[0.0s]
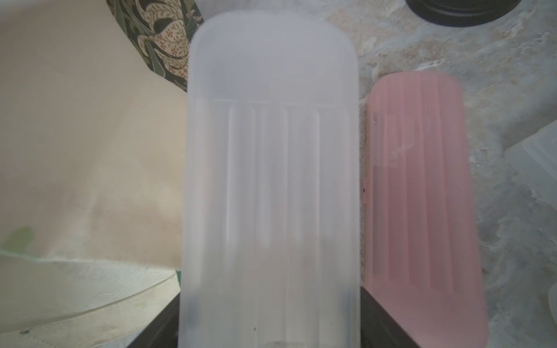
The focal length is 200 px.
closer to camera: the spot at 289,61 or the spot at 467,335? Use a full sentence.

Comparing the spot at 289,61 with the spot at 467,335, the nearer to the camera is the spot at 289,61.

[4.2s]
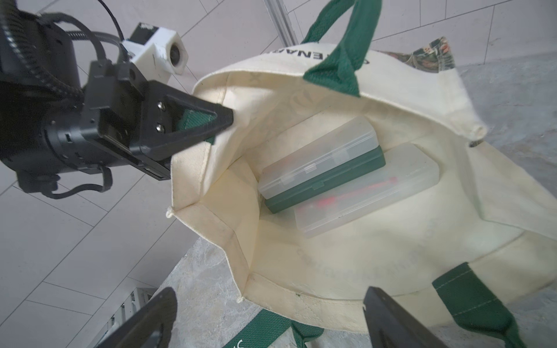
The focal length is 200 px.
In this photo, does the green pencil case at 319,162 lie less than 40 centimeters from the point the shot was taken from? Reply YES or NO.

YES

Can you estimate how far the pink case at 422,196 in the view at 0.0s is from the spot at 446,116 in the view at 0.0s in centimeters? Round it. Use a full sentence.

The 3D distance between the spot at 446,116 in the view at 0.0s and the pink case at 422,196 in the view at 0.0s comes to 8 centimeters.

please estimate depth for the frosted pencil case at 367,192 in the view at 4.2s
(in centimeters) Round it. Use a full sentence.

The camera is separated from the frosted pencil case at 367,192 in the view at 4.2s by 28 centimeters.

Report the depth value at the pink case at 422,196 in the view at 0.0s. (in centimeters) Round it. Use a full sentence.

The depth at the pink case at 422,196 in the view at 0.0s is 17 centimeters.

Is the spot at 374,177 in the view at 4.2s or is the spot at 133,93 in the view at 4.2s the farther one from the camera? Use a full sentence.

Of the spot at 374,177 in the view at 4.2s and the spot at 133,93 in the view at 4.2s, the more remote from the camera is the spot at 374,177 in the view at 4.2s.

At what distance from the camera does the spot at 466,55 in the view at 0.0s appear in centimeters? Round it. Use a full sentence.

From where the picture was taken, the spot at 466,55 in the view at 0.0s is about 20 centimeters away.

